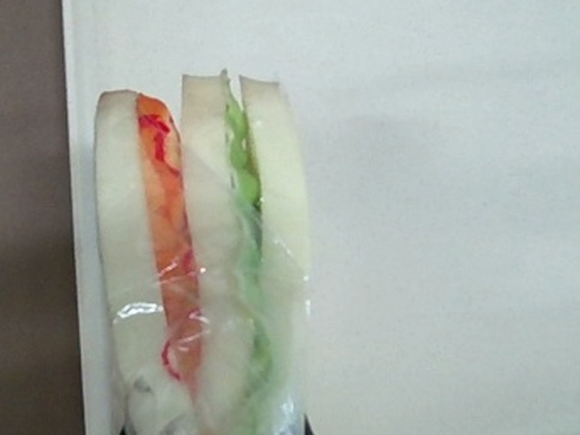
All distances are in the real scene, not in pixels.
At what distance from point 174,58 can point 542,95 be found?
0.163 m

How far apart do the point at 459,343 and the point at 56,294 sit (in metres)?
0.178

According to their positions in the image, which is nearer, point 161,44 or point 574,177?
point 161,44

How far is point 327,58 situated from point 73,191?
119mm

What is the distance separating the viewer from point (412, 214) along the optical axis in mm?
289

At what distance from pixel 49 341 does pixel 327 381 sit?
0.395 feet

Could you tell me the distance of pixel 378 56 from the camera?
0.915ft

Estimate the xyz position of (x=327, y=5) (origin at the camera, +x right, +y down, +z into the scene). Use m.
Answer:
(0.016, -0.089, 0.273)

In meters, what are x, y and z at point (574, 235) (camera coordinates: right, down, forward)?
(0.131, 0.008, 0.303)

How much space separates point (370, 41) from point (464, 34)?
0.043m

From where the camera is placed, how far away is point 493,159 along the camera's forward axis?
0.293 m

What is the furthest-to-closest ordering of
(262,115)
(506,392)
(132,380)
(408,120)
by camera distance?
(506,392)
(408,120)
(262,115)
(132,380)

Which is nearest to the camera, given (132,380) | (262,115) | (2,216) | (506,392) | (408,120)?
(132,380)

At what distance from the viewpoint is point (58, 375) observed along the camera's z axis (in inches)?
10.76

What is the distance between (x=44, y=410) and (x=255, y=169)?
0.178m

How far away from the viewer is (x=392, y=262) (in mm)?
290

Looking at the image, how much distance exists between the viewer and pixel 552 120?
29.5 centimetres

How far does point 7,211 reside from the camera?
0.263 metres

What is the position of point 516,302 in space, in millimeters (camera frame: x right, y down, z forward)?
(104, 39, 302)

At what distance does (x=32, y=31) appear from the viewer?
0.257 meters

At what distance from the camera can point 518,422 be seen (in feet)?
1.012

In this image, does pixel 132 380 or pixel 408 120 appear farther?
pixel 408 120
